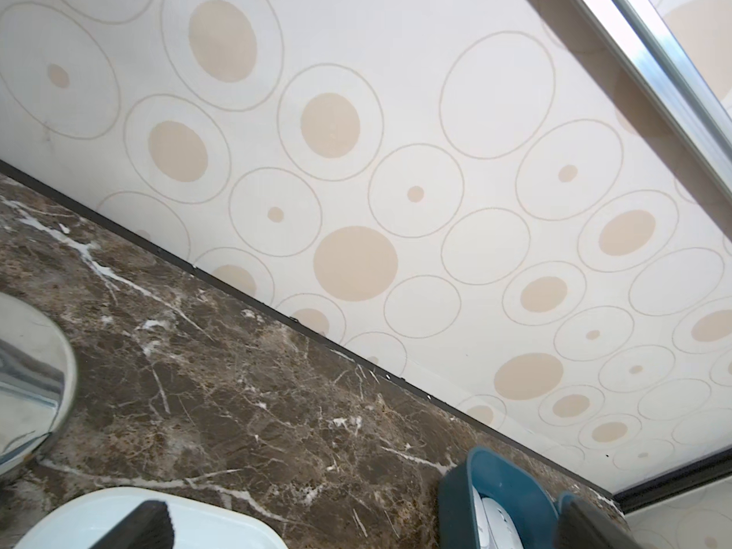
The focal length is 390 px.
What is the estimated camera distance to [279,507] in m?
0.332

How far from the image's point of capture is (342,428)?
1.417 feet

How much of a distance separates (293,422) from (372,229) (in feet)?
0.718

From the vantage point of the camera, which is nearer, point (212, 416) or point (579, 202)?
point (212, 416)

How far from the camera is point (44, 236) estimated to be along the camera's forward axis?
14.09 inches

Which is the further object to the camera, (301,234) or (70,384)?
(301,234)

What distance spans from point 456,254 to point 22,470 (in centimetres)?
43.4

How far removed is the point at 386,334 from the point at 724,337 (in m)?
0.474

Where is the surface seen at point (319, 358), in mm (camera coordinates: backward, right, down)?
(-480, -59, 100)

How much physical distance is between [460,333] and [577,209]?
21.0cm

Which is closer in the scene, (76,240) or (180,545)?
(180,545)

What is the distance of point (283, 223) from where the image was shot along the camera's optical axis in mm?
453

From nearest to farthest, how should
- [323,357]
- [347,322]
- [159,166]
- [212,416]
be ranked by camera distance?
1. [212,416]
2. [159,166]
3. [323,357]
4. [347,322]

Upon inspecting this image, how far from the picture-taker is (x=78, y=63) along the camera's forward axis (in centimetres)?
36.0

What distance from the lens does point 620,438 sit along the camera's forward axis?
69.0 cm

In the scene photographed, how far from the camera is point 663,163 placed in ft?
1.346

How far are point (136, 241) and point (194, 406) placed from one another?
7.67 inches

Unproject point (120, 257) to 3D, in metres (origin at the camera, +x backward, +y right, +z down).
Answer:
(-0.395, -0.251, -0.015)

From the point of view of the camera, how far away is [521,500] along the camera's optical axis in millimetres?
488

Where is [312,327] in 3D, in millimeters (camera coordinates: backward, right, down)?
(-536, -76, 71)

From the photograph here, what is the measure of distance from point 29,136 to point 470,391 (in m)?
0.636

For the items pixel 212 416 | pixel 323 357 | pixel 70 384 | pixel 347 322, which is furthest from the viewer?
pixel 347 322

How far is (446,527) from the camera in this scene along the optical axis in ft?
1.342
